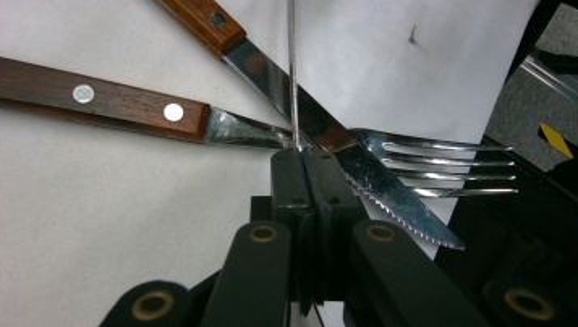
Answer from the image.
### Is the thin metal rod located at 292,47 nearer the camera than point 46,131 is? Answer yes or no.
No

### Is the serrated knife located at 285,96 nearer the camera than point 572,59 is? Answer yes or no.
Yes

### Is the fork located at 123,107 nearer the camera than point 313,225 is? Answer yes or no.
No

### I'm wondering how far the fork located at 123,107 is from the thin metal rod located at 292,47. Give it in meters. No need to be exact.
0.06

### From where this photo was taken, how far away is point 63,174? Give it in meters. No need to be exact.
0.10

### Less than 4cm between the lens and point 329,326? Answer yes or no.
No

